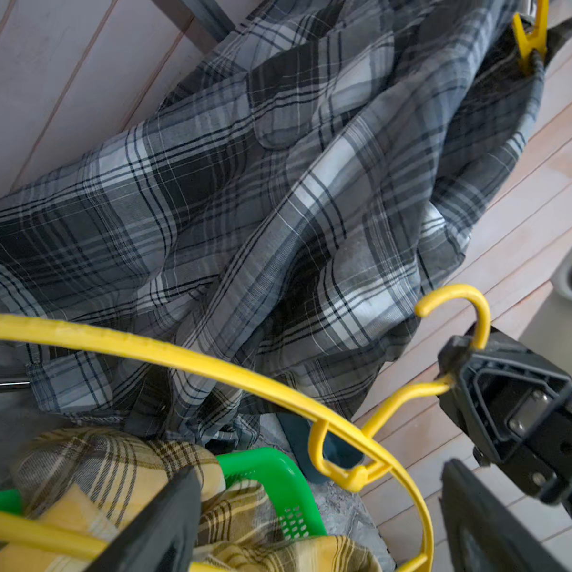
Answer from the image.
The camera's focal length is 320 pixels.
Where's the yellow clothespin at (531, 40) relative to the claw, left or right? right
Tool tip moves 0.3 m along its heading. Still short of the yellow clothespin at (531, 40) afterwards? no
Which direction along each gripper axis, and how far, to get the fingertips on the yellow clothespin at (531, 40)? 0.163 m to the right, 0.140 m up, 0.242 m forward
